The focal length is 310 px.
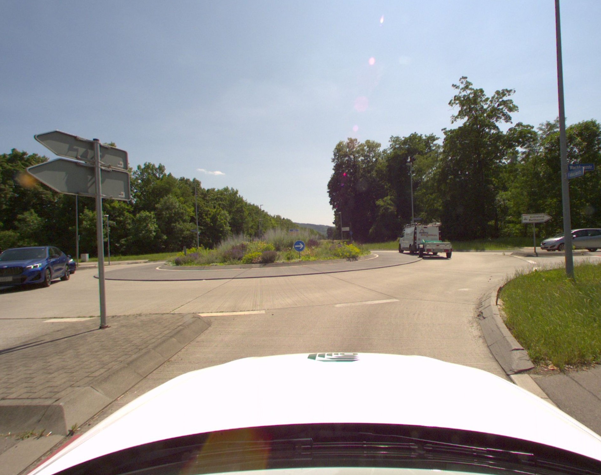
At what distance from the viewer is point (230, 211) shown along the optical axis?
3190 inches

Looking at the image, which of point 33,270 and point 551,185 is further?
point 551,185

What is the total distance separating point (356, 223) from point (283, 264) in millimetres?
50104

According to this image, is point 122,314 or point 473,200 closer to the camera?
point 122,314

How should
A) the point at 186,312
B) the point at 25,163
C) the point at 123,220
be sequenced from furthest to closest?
the point at 25,163
the point at 123,220
the point at 186,312

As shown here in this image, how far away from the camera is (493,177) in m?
38.6

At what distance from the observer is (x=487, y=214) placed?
34.6 m

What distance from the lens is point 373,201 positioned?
6100 centimetres

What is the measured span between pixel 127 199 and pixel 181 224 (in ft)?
166

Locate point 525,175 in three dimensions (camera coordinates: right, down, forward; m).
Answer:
(26.81, -7.24, 34.29)

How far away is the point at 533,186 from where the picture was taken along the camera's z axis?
3337 cm

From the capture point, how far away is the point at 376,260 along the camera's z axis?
1656cm

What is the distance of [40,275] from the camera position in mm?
12665

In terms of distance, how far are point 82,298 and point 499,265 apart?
15432mm

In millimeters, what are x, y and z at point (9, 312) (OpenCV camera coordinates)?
(-7032, 1814, 8226)

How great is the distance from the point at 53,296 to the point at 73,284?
11.9 ft

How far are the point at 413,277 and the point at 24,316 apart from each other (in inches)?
412

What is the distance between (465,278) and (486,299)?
3515 millimetres

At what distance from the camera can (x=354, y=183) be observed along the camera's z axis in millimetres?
60494

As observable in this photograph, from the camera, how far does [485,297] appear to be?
6.35 metres

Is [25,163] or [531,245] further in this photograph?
[25,163]

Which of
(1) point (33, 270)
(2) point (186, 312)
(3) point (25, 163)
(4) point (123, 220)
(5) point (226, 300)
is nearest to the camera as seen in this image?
(2) point (186, 312)

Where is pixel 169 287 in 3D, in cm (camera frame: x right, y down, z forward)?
(-426, 162, 1062)
